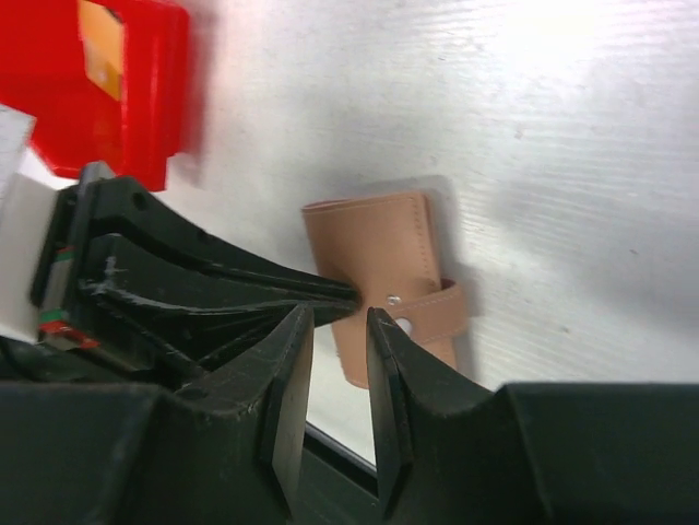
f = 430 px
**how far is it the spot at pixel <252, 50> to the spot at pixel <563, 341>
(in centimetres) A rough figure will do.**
21 centimetres

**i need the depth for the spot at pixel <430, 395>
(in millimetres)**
73 millimetres

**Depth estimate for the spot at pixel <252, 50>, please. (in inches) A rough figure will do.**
9 inches

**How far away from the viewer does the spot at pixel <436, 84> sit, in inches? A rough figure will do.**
7 inches

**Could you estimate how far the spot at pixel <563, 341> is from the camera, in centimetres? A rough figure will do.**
18 centimetres

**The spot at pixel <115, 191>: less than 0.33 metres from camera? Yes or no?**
yes

